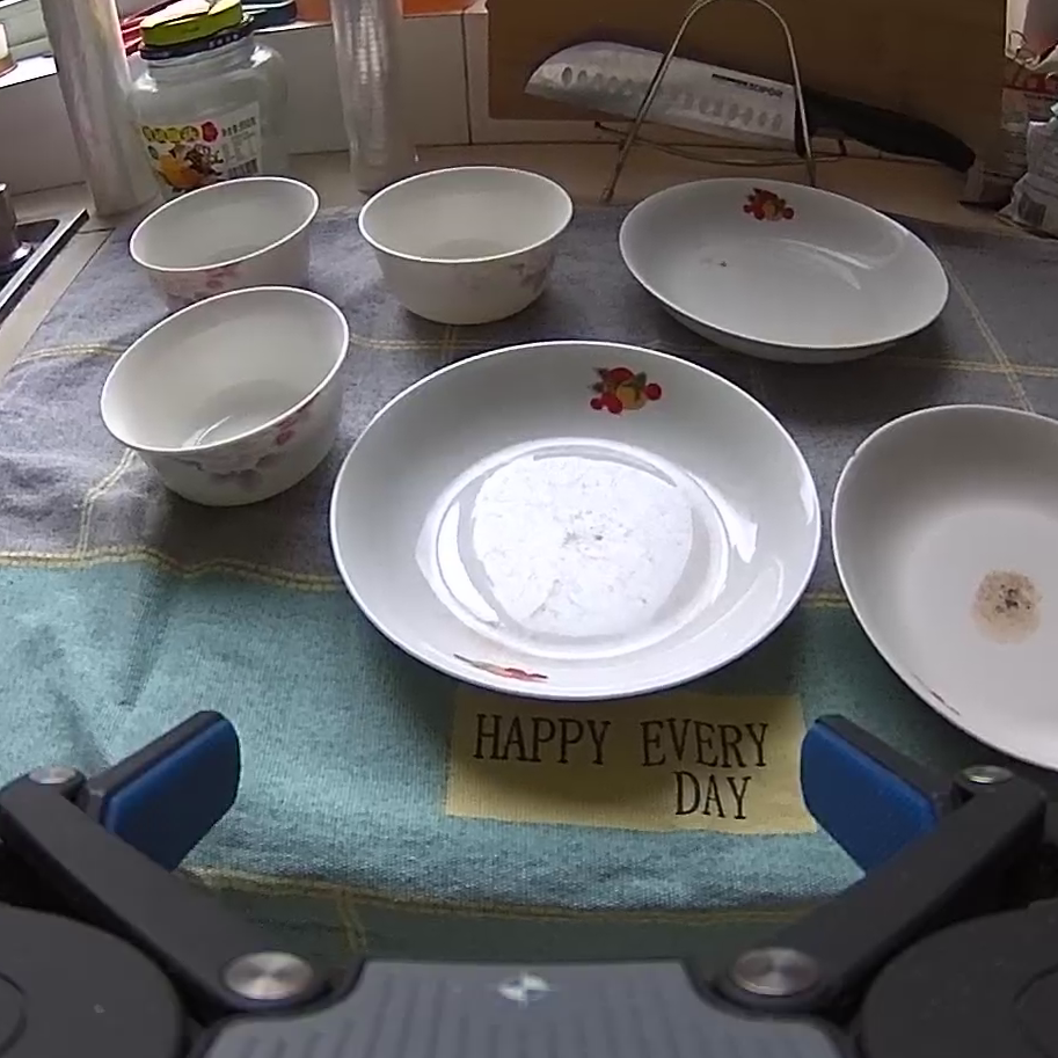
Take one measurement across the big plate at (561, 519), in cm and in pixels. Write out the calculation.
Physical size ≈ 18.0 cm
Opposite edges: (330, 520), (818, 520)
Size in pixels = 818 − 330 = 488 px
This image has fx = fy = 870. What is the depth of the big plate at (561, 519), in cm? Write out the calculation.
Distance from the camera = focal length × physical size / size in pixels = 870 × 18.0 / 488 = 32.1 cm
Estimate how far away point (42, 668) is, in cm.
30.5
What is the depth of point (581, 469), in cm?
36.4
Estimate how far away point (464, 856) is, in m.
0.25
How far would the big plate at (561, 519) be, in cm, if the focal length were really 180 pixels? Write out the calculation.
Distance from the camera = focal length × physical size / size in pixels = 180 × 18.0 / 488 = 6.6 cm
